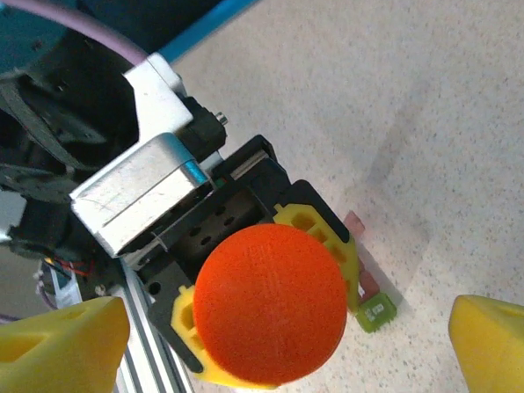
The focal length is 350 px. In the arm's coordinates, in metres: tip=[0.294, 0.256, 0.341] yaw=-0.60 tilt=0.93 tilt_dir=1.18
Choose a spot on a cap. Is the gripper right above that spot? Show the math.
Cap: at (268, 301)
Where the gripper would land: (298, 316)
Error right in the image: about -0.009 m
Error up in the image: about 0.005 m
Image right, in the arm's axes = (cos(yaw), sin(yaw)) = (cos(-0.60), sin(-0.60)) = (0.825, -0.565)
Image up, in the arm's axes = (-sin(yaw), cos(yaw)) = (0.565, 0.825)
Move = error right * image right + error up * image up = -0.009 * (0.825, -0.565) + 0.005 * (0.565, 0.825) = (-0.005, 0.009) m
Target = tip + move = (0.294, 0.256) + (-0.005, 0.009) = (0.289, 0.265) m
Distance to move = sqrt((-0.005)^2 + 0.009^2) = 0.010 m
Lined up (within 0.02 m)? 0.010 < 0.02, so yes
